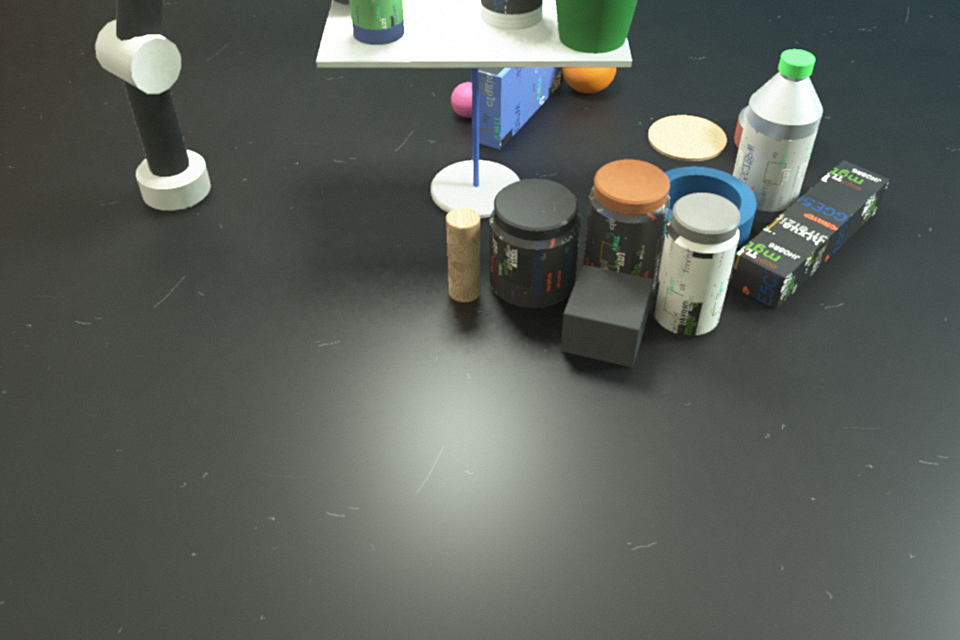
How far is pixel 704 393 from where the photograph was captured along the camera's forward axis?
2.599 feet

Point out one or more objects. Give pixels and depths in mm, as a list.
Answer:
- jar [534,243]: 811 mm

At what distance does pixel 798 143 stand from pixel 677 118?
0.734 ft

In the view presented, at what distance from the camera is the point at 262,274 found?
90.4cm

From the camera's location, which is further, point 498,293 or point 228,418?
point 498,293

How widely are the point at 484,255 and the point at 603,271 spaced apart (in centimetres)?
14.0

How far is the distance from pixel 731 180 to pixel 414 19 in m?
0.347

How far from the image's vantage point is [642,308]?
0.799 metres

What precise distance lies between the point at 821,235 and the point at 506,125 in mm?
364

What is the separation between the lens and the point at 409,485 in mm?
726

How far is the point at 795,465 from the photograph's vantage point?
0.738 metres

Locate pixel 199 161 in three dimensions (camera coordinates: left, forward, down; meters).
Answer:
(0.295, 0.981, -0.167)

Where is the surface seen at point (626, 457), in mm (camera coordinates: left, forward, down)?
(-117, 744, 110)

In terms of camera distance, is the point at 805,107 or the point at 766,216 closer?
the point at 805,107

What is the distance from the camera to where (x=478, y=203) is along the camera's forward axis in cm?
97.1

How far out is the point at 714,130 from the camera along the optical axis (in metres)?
1.074

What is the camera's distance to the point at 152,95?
897 millimetres

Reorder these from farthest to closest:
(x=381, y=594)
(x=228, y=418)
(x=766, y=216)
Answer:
1. (x=766, y=216)
2. (x=228, y=418)
3. (x=381, y=594)
